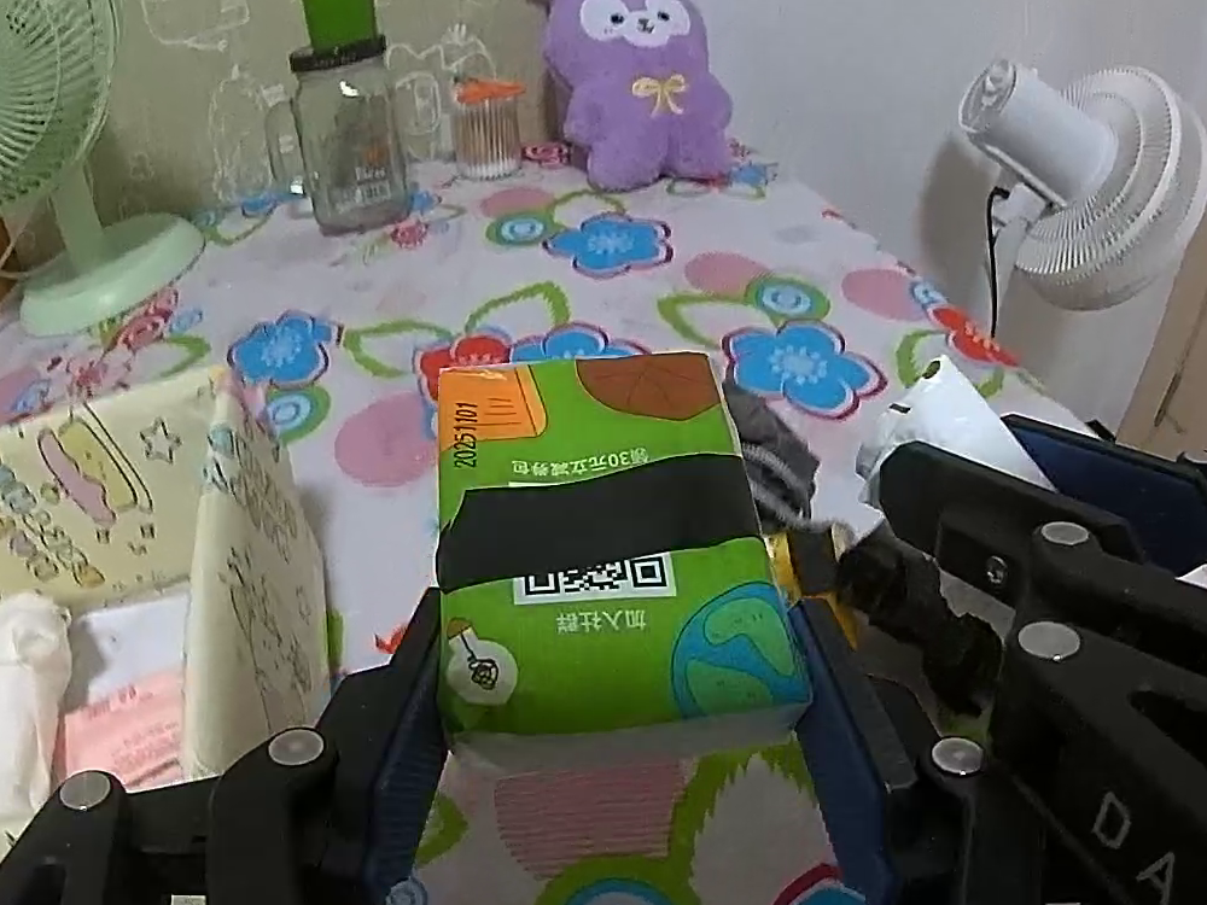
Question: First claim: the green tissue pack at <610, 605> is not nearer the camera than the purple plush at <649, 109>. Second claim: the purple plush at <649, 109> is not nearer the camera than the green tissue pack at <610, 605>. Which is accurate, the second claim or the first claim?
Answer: the second claim

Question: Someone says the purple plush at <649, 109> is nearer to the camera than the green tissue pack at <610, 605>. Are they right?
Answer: no

